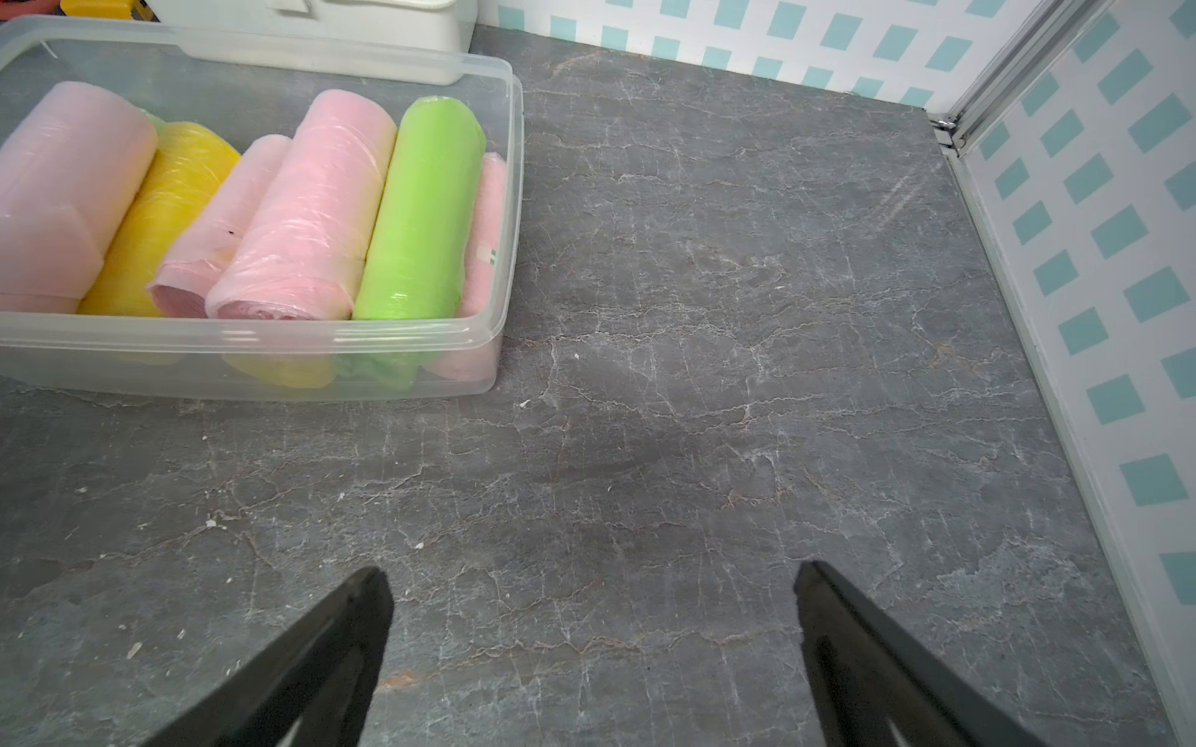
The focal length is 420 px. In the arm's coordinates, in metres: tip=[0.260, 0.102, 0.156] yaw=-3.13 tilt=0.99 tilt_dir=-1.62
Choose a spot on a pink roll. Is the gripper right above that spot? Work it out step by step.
Pink roll: at (293, 276)
Going straight down, the gripper lands at: (564, 613)
Error right in the image ≈ -0.133 m
Error up in the image ≈ 0.122 m
Image right, in the arm's axes = (cos(yaw), sin(yaw)) = (cos(-3.13), sin(-3.13)) = (-1.000, -0.012)
Image up, in the arm's axes = (-sin(yaw), cos(yaw)) = (0.012, -1.000)
Move = error right × image right + error up × image up = -0.133 × (-1.000, -0.012) + 0.122 × (0.012, -1.000) = (0.134, -0.120) m
Target = tip + move = (0.260, 0.102) + (0.134, -0.120) = (0.394, -0.018) m
Length of the move = √(0.134² + (-0.120)²) = 0.180 m
Lined up (within 0.02 m)? 0.180 ≥ 0.02, so no
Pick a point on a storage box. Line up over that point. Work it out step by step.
Storage box: at (251, 375)
Going straight down, the gripper lands at: (564, 613)
Error right in the image ≈ -0.171 m
Error up in the image ≈ 0.099 m
Image right, in the arm's axes = (cos(yaw), sin(yaw)) = (cos(-3.13), sin(-3.13)) = (-1.000, -0.012)
Image up, in the arm's axes = (-sin(yaw), cos(yaw)) = (0.012, -1.000)
Move = error right × image right + error up × image up = -0.171 × (-1.000, -0.012) + 0.099 × (0.012, -1.000) = (0.172, -0.097) m
Target = tip + move = (0.260, 0.102) + (0.172, -0.097) = (0.432, 0.005) m
Length of the move = √(0.172² + (-0.097)²) = 0.197 m
Lined up to begin with (within 0.02 m)? 0.197 ≥ 0.02, so no
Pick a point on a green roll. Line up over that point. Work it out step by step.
Green roll: at (413, 278)
Going straight down, the gripper lands at: (564, 613)
Error right in the image ≈ -0.083 m
Error up in the image ≈ 0.131 m
Image right, in the arm's axes = (cos(yaw), sin(yaw)) = (cos(-3.13), sin(-3.13)) = (-1.000, -0.012)
Image up, in the arm's axes = (-sin(yaw), cos(yaw)) = (0.012, -1.000)
Move = error right × image right + error up × image up = -0.083 × (-1.000, -0.012) + 0.131 × (0.012, -1.000) = (0.085, -0.130) m
Target = tip + move = (0.260, 0.102) + (0.085, -0.130) = (0.345, -0.028) m
Length of the move = √(0.085² + (-0.130)²) = 0.155 m
Lined up to begin with (within 0.02 m)? 0.155 ≥ 0.02, so no
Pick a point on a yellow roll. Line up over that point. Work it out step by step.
Yellow roll: at (197, 159)
Going straight down, the gripper lands at: (564, 613)
Error right in the image ≈ -0.250 m
Error up in the image ≈ 0.234 m
Image right, in the arm's axes = (cos(yaw), sin(yaw)) = (cos(-3.13), sin(-3.13)) = (-1.000, -0.012)
Image up, in the arm's axes = (-sin(yaw), cos(yaw)) = (0.012, -1.000)
Move = error right × image right + error up × image up = -0.250 × (-1.000, -0.012) + 0.234 × (0.012, -1.000) = (0.253, -0.231) m
Target = tip + move = (0.260, 0.102) + (0.253, -0.231) = (0.513, -0.129) m
Length of the move = √(0.253² + (-0.231)²) = 0.343 m
Lined up to begin with (within 0.02 m)? 0.343 ≥ 0.02, so no
